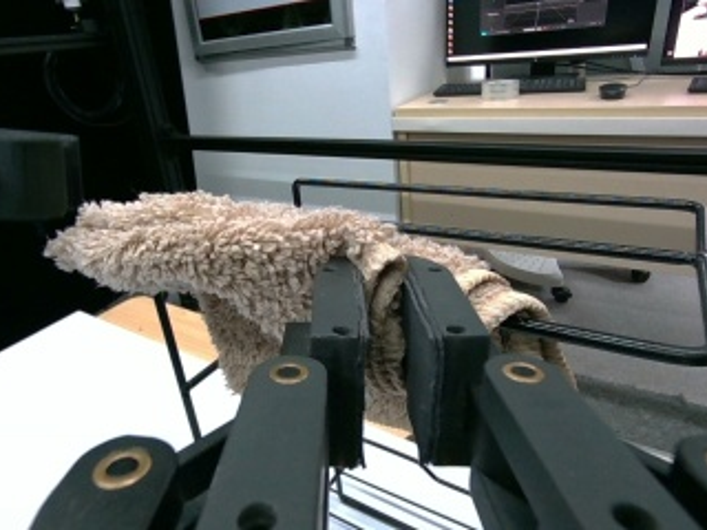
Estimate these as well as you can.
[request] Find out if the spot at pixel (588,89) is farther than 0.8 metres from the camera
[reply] yes
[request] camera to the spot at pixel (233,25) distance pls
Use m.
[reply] 1.53 metres
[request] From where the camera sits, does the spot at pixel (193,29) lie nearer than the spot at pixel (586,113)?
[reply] no
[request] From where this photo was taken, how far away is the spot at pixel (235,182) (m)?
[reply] 1.76 metres
